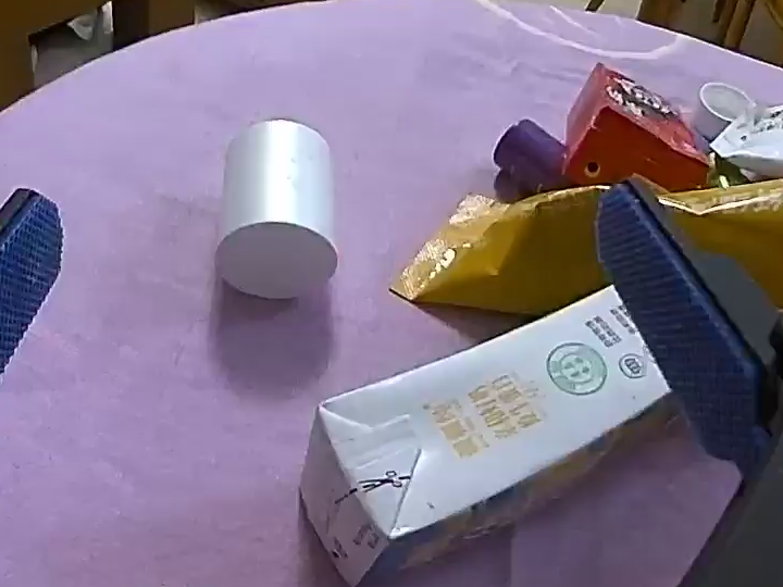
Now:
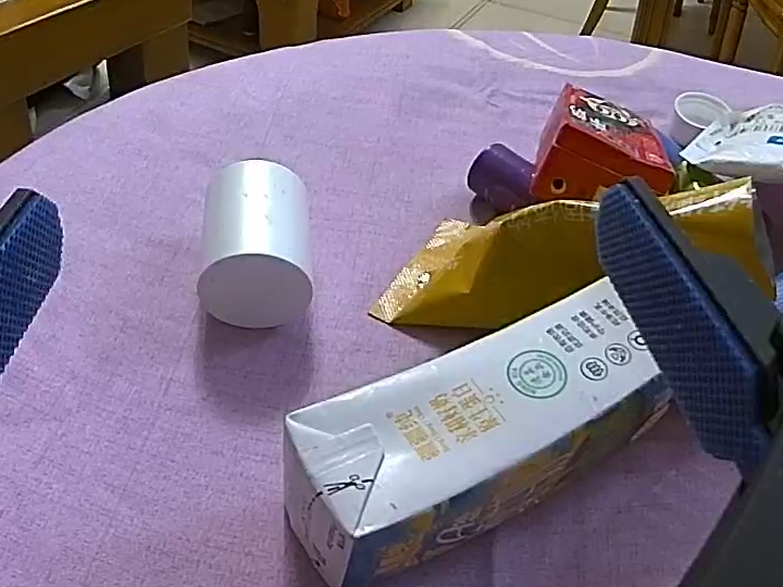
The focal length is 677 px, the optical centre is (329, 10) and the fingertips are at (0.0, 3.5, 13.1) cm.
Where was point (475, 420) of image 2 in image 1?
[515, 415]
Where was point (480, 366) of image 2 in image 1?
[520, 358]
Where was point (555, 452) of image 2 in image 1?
[590, 451]
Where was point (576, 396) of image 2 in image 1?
[616, 393]
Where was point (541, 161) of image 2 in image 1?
[574, 142]
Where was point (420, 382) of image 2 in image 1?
[457, 371]
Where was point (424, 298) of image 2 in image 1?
[448, 276]
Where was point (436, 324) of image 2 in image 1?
[460, 305]
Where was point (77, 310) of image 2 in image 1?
[84, 266]
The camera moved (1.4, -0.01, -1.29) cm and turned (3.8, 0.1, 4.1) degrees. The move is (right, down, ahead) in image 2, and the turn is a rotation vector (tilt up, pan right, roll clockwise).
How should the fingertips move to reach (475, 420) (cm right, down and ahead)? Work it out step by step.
In image 1: (515, 415)
Lens distortion: too large to triangulate
Estimated depth: about 13.6 cm
Right of the camera: about 3.5 cm
Down from the camera: about 9.7 cm
Offset = (right, down, depth) - fingertips = (3.5, 9.7, 13.6) - (0.0, 3.5, 13.1) = (3.5, 6.2, 0.5) cm
Would closing now pinch that exact spot? no
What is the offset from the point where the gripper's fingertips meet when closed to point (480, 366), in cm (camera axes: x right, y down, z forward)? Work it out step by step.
In image 1: (520, 358)
Lens distortion: too large to triangulate
Estimated depth: about 15.0 cm
Right of the camera: about 3.8 cm
Down from the camera: about 9.0 cm
Offset = (right, down, depth) - fingertips = (3.8, 9.0, 15.0) - (0.0, 3.5, 13.1) = (3.8, 5.5, 1.9) cm
Would closing now pinch that exact spot? no
